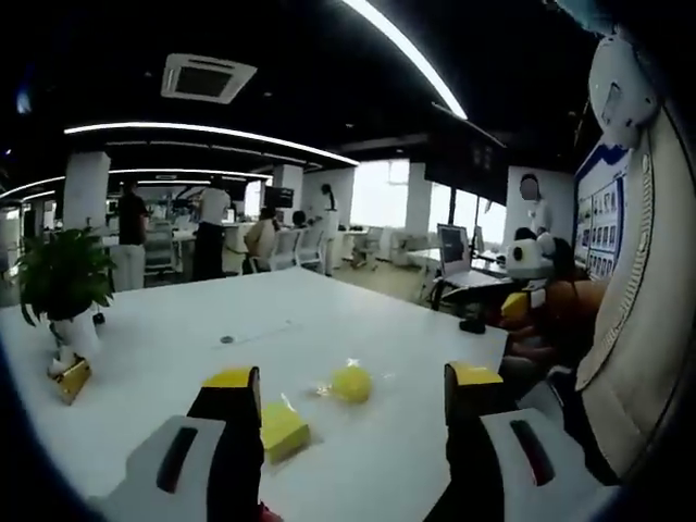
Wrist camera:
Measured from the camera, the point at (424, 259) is 2.3 metres away.
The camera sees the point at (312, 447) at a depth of 0.3 metres.
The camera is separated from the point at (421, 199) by 4.9 metres.
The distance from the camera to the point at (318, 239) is 3.4 metres.
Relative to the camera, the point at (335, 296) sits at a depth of 1.0 metres.
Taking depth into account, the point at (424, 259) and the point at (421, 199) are 3.1 metres apart.
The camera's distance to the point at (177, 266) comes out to 2.5 metres.
